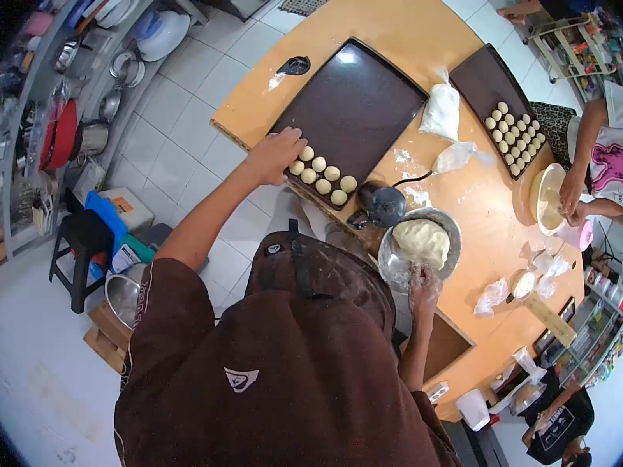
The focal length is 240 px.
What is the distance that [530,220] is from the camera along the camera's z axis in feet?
1.84

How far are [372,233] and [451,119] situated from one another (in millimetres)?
355

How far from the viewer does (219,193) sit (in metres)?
0.38

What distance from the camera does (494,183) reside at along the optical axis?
533mm

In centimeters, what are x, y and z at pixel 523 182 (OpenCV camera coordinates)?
(67.7, -17.4, 53.2)

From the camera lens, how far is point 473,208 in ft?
1.83

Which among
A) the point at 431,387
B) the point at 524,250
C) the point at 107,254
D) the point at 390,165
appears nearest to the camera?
the point at 390,165

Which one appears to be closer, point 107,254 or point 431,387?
point 431,387

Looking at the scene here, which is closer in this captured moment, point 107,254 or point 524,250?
point 524,250

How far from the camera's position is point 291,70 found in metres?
0.49

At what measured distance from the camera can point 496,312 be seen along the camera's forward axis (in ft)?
2.23

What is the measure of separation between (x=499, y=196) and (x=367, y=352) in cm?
60.6

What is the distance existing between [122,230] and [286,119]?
1.06m

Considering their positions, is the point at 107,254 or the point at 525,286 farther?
the point at 107,254

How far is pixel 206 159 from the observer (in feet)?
3.98

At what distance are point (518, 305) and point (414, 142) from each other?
78.2 centimetres

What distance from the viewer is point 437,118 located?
459 mm

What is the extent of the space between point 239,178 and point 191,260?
168mm

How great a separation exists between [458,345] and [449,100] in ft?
2.96

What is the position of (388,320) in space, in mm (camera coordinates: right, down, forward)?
(157, 177, 448)

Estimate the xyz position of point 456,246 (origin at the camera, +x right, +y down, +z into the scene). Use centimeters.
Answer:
(35.9, 2.9, 51.8)

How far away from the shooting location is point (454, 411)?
87.8 cm

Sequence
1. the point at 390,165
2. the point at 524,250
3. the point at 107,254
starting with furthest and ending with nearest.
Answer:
1. the point at 107,254
2. the point at 524,250
3. the point at 390,165
